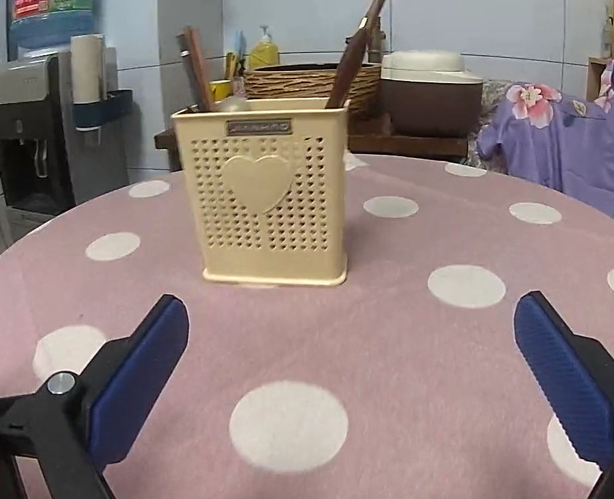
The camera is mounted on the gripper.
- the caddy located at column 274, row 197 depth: 328 millimetres
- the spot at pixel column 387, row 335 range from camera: 299 millimetres
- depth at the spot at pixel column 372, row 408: 238 millimetres
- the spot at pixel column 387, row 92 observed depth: 838 millimetres
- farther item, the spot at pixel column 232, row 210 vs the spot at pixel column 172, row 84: the spot at pixel column 172, row 84
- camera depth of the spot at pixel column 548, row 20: 1000 millimetres
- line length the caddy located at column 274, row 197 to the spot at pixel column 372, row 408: 180 millimetres
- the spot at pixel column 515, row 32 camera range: 1051 millimetres
